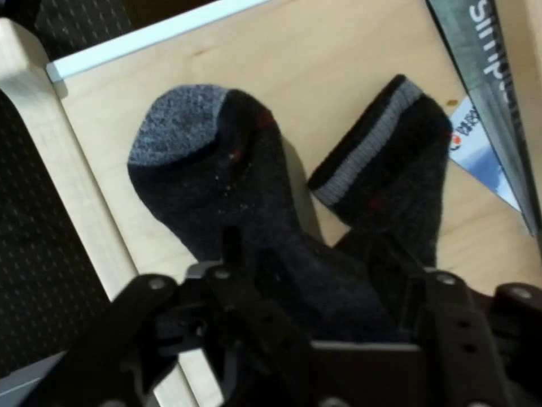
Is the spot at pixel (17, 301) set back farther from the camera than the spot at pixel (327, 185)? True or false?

True

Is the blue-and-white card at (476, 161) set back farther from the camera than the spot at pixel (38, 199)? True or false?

False

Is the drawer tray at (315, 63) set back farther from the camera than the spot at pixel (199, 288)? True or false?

True

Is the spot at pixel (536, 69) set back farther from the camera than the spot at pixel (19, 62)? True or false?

True

